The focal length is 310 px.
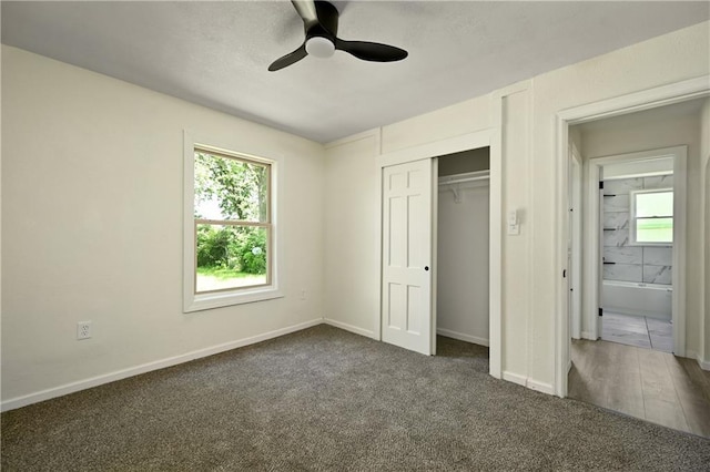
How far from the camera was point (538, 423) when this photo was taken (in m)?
2.04

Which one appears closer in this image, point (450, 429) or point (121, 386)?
point (450, 429)

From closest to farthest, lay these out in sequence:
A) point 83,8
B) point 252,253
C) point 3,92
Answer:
point 83,8 < point 3,92 < point 252,253

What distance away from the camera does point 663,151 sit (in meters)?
3.32

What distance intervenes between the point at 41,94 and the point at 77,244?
1141mm

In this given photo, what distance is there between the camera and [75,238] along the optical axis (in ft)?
8.05

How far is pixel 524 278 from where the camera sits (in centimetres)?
260

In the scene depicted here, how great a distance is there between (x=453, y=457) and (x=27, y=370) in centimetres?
299

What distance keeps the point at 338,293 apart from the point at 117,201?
2.65 metres

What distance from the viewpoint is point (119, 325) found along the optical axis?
8.73 ft

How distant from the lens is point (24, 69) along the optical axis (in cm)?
224

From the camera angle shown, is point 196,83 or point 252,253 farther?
point 252,253

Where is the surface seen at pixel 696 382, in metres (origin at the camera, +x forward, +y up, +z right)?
(2.65, -1.26, 2.92)

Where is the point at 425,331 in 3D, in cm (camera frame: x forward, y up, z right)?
(329, -102, 75)

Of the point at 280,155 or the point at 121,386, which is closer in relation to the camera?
the point at 121,386

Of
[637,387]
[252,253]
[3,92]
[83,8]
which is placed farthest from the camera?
[252,253]

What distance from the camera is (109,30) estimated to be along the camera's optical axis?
201 cm

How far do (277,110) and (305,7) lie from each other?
1.75 metres

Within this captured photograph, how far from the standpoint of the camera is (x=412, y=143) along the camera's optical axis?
344 centimetres

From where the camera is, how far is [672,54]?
1.99 metres

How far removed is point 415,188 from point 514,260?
127cm

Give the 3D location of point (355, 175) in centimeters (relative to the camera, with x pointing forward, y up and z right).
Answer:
(405, 79, 1)

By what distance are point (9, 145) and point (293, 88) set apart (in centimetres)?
209
